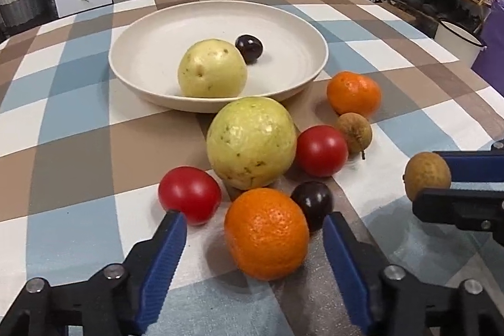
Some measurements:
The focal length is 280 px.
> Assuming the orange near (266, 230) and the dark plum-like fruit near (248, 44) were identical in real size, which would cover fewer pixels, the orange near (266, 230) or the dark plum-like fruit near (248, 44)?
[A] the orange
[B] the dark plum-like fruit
B
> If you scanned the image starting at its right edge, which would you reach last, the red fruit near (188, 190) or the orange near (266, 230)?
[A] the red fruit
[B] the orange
A
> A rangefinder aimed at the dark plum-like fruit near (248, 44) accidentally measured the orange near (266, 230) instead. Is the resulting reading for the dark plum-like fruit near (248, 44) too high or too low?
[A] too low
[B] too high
A
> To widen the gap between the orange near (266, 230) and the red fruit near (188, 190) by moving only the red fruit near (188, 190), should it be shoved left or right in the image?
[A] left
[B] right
A
